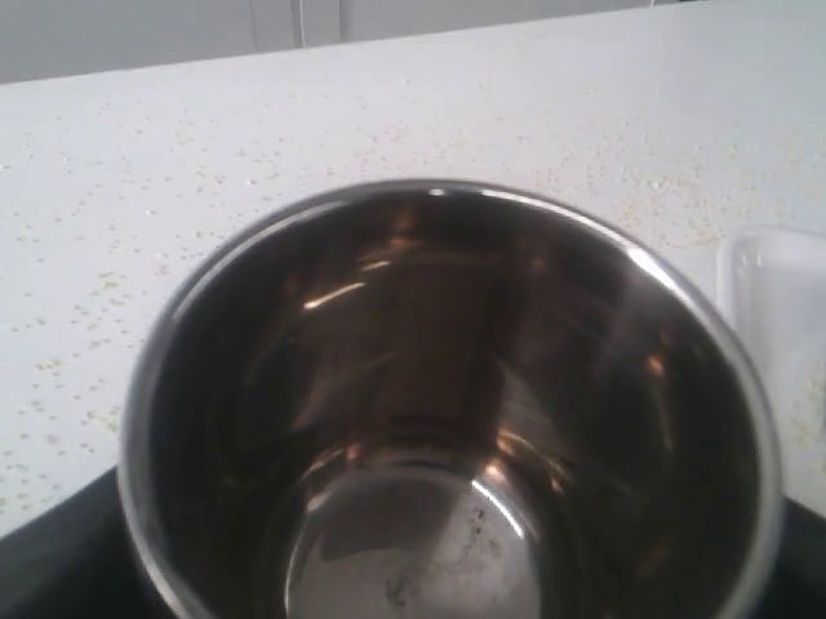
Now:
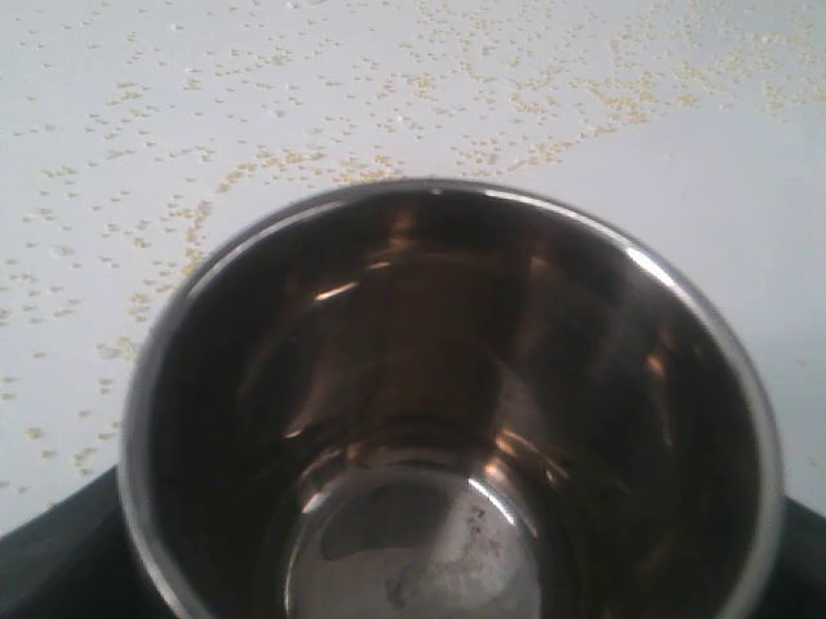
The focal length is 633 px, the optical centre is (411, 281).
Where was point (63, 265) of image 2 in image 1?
[51, 456]
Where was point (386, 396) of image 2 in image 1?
moved
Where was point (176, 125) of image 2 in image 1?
[146, 312]
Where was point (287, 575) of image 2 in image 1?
on the gripper
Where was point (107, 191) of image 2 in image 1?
[87, 382]
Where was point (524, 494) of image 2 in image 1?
moved
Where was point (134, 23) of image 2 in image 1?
[115, 211]
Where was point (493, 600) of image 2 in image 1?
on the gripper
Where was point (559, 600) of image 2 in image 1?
on the gripper
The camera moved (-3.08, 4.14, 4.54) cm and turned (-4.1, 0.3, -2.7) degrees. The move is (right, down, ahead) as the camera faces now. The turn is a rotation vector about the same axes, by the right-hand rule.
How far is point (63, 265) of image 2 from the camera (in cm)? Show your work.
Match in image 1: (51, 456)
Lens distortion: small
Corrected for the turn = (51, 456) rotated by (4.1, -0.3, 2.7) degrees = (46, 392)
Shift in y = 392 - 265 = 127 px
Pixels from centre = 392 - 281 = 111 px
Depth = (focal length * move down - pixels from centre * move ahead) / shift = (633 * 4.14 - 111 * 4.54) / 127 = (2620.62 - 503.94) / 127 = 2116.68 / 127 = 16.7 cm
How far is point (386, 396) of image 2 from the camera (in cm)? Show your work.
Match in image 1: it moved, so can't triangulate
Estimated depth ~ 12.5 cm
